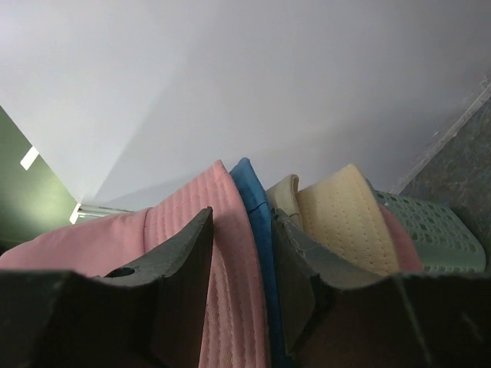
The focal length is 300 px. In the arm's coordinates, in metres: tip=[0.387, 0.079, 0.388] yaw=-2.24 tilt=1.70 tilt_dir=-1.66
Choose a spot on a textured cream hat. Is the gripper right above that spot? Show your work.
Textured cream hat: pixel (336, 210)
Spot straight below the gripper: (245, 219)
Offset right in the image: about 0.013 m
Offset up in the image: about 0.017 m
Image right, in the arm's axes = (cos(yaw), sin(yaw)) = (cos(-2.24), sin(-2.24)) = (-0.620, -0.784)
Image up, in the arm's axes = (-sin(yaw), cos(yaw)) = (0.784, -0.620)
Move = offset right * image right + offset up * image up = 0.013 * (-0.620, -0.784) + 0.017 * (0.784, -0.620) = (0.005, -0.021) m
New position = tip + move = (0.387, 0.079) + (0.005, -0.021) = (0.392, 0.058) m
Length of the move = sqrt(0.005^2 + (-0.021)^2) = 0.022 m
Lined up (within 0.02 m)? 0.022 >= 0.02, so no
